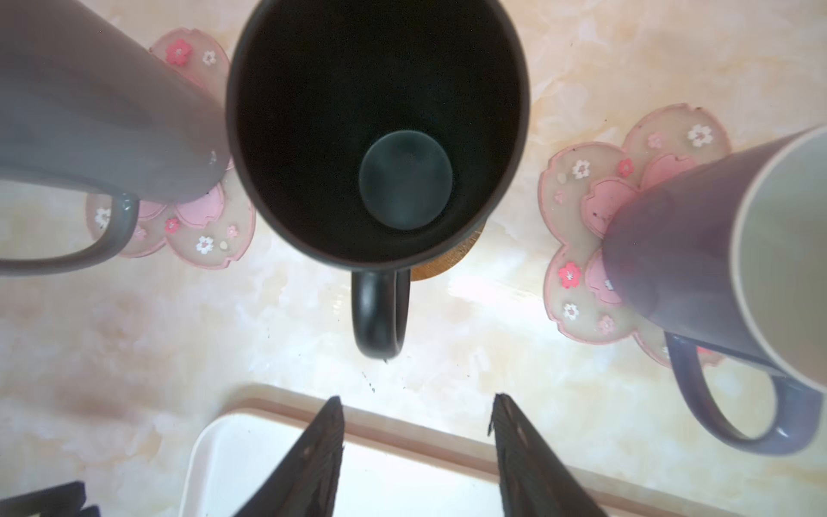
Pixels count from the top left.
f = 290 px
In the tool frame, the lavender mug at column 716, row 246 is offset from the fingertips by 106 millimetres right, 43 millimetres up and 30 millimetres forward.
